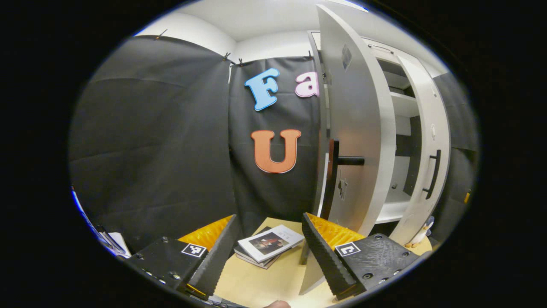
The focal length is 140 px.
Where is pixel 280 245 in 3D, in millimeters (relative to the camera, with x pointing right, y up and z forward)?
(32, -450, 493)

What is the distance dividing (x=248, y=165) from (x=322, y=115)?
26.34 inches

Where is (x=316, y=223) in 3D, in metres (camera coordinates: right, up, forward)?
(0.042, -0.073, 0.112)

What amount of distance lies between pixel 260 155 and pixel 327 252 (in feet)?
2.61

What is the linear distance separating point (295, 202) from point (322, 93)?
0.76 metres

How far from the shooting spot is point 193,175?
25.99 inches

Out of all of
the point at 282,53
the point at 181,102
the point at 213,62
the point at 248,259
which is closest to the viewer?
the point at 248,259

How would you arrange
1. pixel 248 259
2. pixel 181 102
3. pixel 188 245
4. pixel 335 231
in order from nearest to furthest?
pixel 188 245
pixel 335 231
pixel 248 259
pixel 181 102

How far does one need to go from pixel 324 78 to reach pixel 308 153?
0.54m

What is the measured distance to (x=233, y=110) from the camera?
844 millimetres

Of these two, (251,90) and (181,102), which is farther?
(251,90)

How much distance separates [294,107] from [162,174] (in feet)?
2.80

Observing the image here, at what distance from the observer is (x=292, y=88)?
30.32 inches

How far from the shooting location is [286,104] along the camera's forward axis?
787 millimetres

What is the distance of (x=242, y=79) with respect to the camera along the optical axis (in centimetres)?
84.2

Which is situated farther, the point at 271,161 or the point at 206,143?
the point at 271,161

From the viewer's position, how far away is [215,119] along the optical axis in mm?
748

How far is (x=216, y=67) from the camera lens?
26.77 inches

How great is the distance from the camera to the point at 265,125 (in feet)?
2.73

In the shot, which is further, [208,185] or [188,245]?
[208,185]

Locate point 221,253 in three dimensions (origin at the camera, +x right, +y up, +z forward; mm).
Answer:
(-39, -84, 74)

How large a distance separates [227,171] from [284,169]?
366 mm

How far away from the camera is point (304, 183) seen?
80.4 centimetres
